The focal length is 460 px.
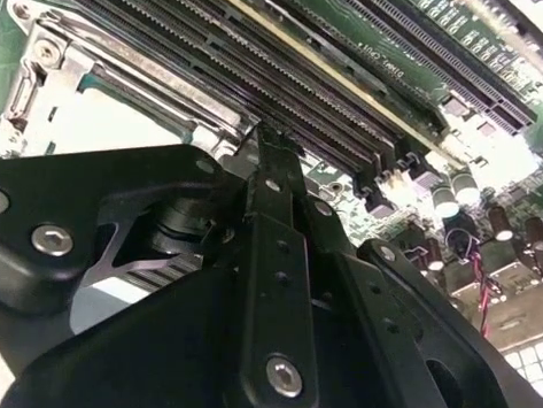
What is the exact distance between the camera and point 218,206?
0.370 ft

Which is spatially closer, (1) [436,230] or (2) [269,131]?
(2) [269,131]

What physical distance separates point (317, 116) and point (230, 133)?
0.103 feet

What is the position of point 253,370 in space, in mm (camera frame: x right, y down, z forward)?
(-3, 22, 62)

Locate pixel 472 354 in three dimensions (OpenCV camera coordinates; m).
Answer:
(0.040, 0.030, 0.096)

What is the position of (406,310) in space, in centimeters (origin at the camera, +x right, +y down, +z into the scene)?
(3.0, 2.4, 10.6)

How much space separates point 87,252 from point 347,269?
0.05 m

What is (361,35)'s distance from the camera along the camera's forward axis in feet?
0.44

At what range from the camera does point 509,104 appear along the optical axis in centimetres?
13.8

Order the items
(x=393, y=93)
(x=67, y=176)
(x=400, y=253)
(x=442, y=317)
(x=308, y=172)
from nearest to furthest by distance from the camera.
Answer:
(x=67, y=176) < (x=442, y=317) < (x=400, y=253) < (x=393, y=93) < (x=308, y=172)

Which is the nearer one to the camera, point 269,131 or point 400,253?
point 400,253

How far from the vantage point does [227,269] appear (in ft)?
0.29

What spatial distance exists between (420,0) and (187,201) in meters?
0.09

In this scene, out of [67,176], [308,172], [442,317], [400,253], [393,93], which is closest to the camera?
[67,176]

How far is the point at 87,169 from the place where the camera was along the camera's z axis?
8.6 centimetres

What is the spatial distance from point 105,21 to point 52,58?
0.02 m

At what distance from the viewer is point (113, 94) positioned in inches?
5.85

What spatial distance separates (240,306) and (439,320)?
51mm

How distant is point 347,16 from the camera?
132 mm

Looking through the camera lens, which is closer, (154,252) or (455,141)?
(154,252)

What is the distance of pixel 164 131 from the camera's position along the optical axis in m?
0.16

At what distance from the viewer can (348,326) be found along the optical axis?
8.7 centimetres

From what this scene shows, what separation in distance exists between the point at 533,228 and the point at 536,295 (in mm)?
26
